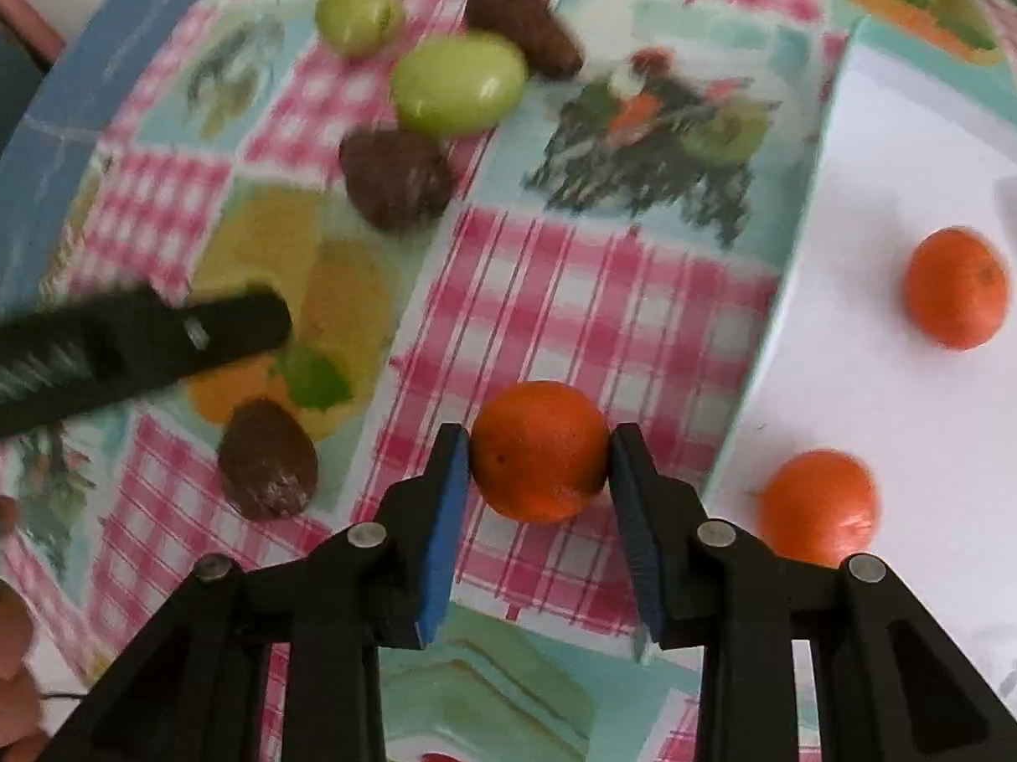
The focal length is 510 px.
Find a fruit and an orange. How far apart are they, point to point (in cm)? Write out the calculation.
Fruit: at (818, 507), depth: about 10.7 cm
Orange: at (538, 440), depth: about 10.7 cm
Offset across the image: about 7.3 cm
Depth offset = 10.7 - 10.7 = 0.0 cm
Distance = sqrt(offset across the image^2 + depth offset^2) = sqrt(7.3^2 + 0.0^2) = 7.3 cm
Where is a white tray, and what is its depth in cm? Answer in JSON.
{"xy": [966, 417], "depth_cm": 12.7}
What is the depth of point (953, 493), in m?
0.121
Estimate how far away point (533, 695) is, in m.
0.129
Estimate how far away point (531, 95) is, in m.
0.194
